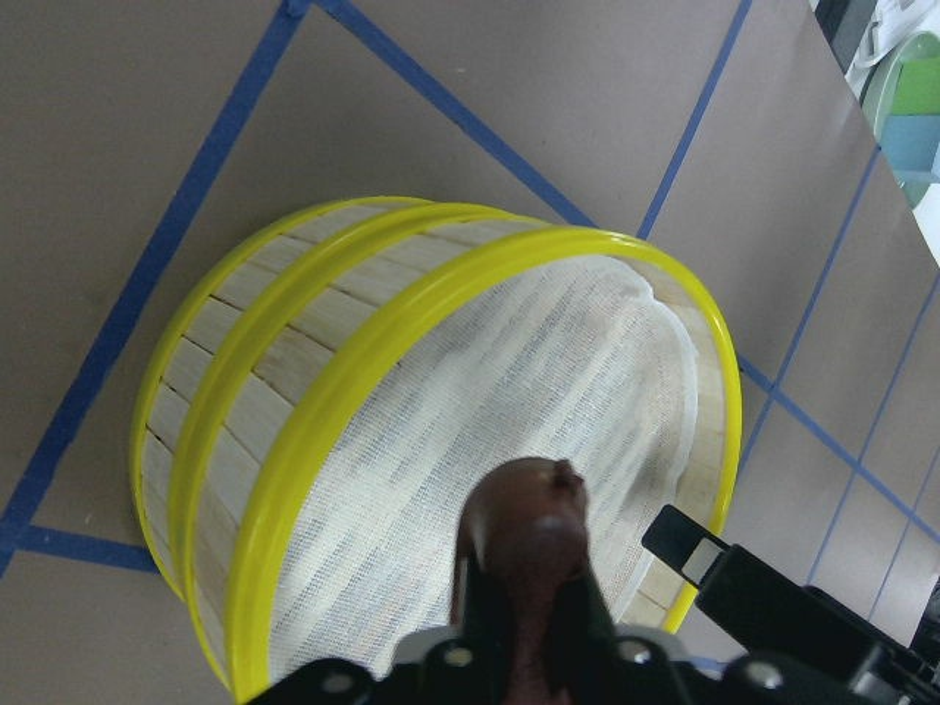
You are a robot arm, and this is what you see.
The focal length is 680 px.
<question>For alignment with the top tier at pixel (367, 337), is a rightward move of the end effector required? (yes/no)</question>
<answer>no</answer>
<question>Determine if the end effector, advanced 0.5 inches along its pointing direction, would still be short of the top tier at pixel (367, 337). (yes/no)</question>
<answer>yes</answer>
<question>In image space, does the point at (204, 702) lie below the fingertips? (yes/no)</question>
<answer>yes</answer>
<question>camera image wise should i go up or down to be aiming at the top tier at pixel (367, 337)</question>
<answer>up</answer>
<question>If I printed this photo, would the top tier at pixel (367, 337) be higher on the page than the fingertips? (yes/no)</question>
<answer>yes</answer>
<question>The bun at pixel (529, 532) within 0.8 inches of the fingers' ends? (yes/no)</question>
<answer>no</answer>
